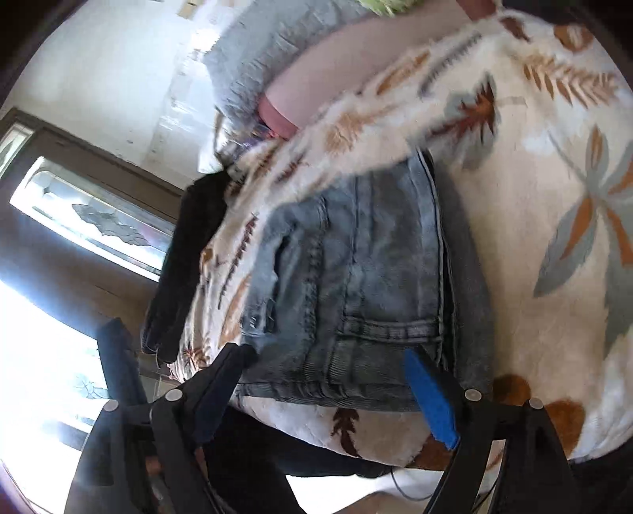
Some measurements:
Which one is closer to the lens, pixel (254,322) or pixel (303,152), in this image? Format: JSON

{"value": "pixel (254,322)"}

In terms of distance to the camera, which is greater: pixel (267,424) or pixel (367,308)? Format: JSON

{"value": "pixel (267,424)"}

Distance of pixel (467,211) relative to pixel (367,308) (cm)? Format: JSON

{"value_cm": 10.6}

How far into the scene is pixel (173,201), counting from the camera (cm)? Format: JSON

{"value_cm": 122.5}

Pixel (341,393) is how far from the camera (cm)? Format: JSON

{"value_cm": 14.2}

